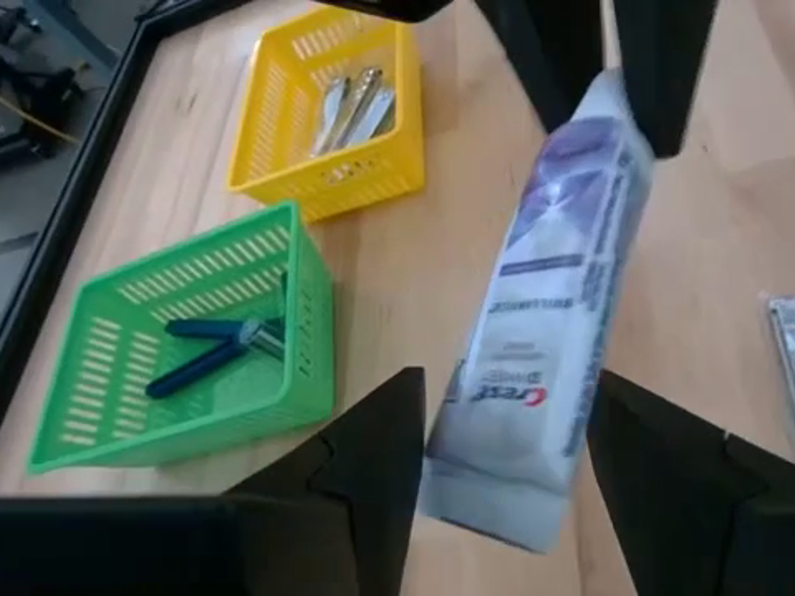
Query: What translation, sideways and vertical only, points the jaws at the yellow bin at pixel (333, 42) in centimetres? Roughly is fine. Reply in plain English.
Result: The offset is 10 centimeters to the left and 10 centimeters up.
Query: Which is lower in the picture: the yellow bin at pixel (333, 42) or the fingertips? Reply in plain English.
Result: In the picture, the fingertips appear lower than the yellow bin at pixel (333, 42).
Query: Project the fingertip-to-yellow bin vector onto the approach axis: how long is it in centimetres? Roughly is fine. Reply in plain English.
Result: 32 centimeters or so.
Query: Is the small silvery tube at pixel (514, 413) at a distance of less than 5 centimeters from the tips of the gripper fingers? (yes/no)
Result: yes
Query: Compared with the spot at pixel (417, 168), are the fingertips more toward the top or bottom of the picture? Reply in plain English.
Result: The fingertips are closer to the bottom edge than the spot at pixel (417, 168).
